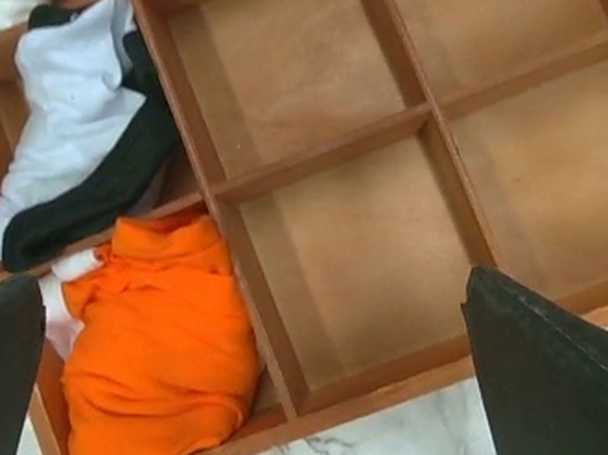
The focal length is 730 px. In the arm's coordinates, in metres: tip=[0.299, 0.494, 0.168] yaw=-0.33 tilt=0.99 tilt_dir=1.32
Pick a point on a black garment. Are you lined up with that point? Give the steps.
Black garment: at (45, 229)
Going straight down, the gripper lands at: (307, 281)
Offset right in the image ≈ -0.087 m
Offset up in the image ≈ 0.019 m
Image right, in the arm's axes = (cos(yaw), sin(yaw)) = (cos(-0.33), sin(-0.33)) = (0.946, -0.324)
Image up, in the arm's axes = (-sin(yaw), cos(yaw)) = (0.324, 0.946)
Move = offset right · image right + offset up · image up = -0.087 · (0.946, -0.324) + 0.019 · (0.324, 0.946) = (-0.076, 0.046) m
New position = tip + move = (0.299, 0.494) + (-0.076, 0.046) = (0.223, 0.540) m
Length of the move = √((-0.076)² + 0.046²) = 0.089 m
Lined up (within 0.02 m)? 0.089 ≥ 0.02, so no
